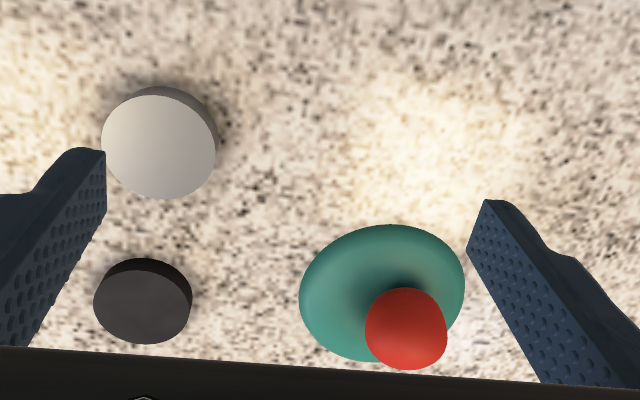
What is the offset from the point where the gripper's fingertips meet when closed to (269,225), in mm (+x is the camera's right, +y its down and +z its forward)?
(-26, 15, 167)

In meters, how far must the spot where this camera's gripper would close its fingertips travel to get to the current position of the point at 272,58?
0.144

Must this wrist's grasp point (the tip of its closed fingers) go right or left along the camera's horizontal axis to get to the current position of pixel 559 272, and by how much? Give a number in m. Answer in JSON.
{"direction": "right", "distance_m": 0.064}

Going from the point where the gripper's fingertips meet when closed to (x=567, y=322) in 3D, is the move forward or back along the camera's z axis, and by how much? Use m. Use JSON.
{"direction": "back", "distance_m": 0.042}

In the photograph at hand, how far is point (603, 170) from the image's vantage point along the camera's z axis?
1.040ft

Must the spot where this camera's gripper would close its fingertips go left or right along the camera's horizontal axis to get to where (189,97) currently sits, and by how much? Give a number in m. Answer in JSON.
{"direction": "left", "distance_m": 0.065}

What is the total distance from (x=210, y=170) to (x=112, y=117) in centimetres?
5.7

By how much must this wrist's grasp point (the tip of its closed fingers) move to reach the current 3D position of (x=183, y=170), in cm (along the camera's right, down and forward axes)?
(-6.9, -1.8, 12.7)

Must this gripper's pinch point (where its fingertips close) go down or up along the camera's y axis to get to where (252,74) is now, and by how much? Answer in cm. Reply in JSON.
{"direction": "up", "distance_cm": 7.0}

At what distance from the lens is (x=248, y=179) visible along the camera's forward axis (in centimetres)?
30.4

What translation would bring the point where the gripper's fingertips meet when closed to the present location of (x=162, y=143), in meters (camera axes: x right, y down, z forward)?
(-0.078, -0.032, 0.119)

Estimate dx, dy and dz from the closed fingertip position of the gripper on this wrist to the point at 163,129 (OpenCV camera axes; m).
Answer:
(-0.077, -0.039, 0.115)

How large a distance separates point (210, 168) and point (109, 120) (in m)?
0.057

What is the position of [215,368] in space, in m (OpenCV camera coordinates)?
(-0.013, 0.021, 0.063)

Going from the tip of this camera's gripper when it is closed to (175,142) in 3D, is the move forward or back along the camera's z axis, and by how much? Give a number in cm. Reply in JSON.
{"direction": "forward", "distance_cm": 11.9}

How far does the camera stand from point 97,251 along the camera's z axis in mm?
320

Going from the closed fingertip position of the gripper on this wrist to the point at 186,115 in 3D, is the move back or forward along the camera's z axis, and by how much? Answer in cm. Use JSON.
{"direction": "forward", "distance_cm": 11.3}

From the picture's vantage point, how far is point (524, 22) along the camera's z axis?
0.273 meters

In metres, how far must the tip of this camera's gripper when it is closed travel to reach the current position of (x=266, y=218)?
0.167

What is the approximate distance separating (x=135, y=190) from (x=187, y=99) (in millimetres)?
59
